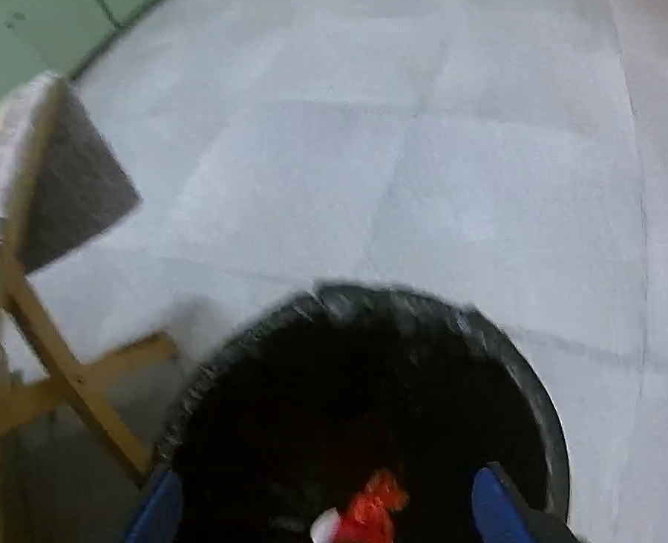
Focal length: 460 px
From where the picture was taken, pixel 628,298 is about 62.9 centimetres away.
From where the picture was taken, pixel 94,89 is about 163.3 centimetres away.
From where the picture was taken, pixel 27,302 is about 39.3 centimetres away.
From where the picture was taken, pixel 399,12 is about 129.9 centimetres away.
From where the picture was taken, pixel 123,287 is about 90.4 centimetres away.
From where the picture was taken, pixel 596,305 is about 63.7 centimetres away.
Pixel 64,323 is at a depth of 89.9 centimetres.
